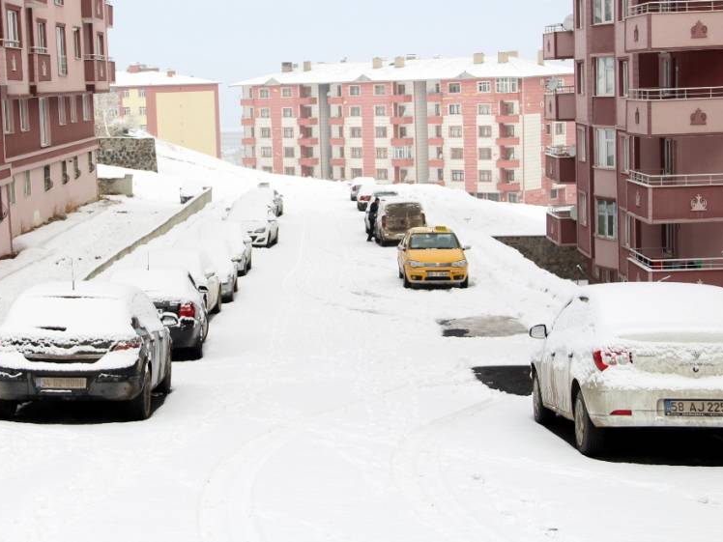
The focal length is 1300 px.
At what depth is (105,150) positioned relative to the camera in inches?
3029

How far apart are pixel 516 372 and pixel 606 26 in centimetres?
2349

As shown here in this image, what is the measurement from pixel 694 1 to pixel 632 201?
17.7 ft

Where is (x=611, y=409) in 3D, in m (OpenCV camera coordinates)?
(1.98, 1.09, 10.24)

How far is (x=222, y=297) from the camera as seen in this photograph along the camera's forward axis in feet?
92.1

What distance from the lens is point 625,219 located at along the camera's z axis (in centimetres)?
3813

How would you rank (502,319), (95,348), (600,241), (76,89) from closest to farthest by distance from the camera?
(95,348)
(502,319)
(600,241)
(76,89)

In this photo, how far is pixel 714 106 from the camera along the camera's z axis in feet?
108

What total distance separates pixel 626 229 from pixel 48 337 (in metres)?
27.5

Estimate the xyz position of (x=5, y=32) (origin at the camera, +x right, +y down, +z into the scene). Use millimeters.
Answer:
(-10893, -7301, 39697)

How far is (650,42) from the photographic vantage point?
108ft

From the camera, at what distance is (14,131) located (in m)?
44.8

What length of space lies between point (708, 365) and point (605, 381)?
0.80 meters

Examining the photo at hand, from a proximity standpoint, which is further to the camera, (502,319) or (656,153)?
(656,153)

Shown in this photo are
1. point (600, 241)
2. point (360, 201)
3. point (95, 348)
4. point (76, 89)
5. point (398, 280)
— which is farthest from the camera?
point (360, 201)

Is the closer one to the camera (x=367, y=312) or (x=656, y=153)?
(x=367, y=312)

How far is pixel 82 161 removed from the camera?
55170 millimetres

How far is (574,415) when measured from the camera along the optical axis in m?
11.1

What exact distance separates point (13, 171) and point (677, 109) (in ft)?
72.9

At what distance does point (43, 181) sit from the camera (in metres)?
47.9

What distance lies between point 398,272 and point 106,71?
87.6 feet

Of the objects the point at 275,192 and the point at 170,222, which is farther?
the point at 275,192

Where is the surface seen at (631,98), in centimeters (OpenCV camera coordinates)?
(742, -475, 3560)
